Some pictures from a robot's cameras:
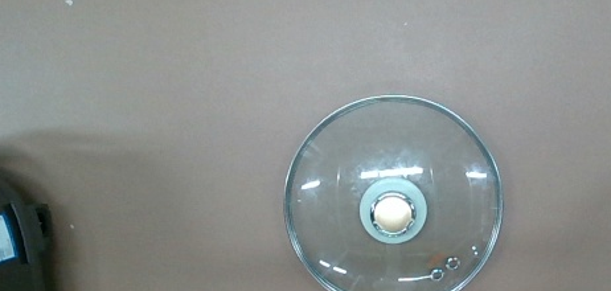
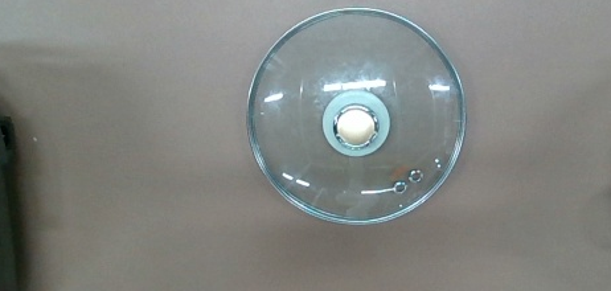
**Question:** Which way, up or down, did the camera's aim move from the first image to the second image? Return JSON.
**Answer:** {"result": "down"}

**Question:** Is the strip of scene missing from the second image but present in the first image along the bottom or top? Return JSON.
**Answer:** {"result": "top"}

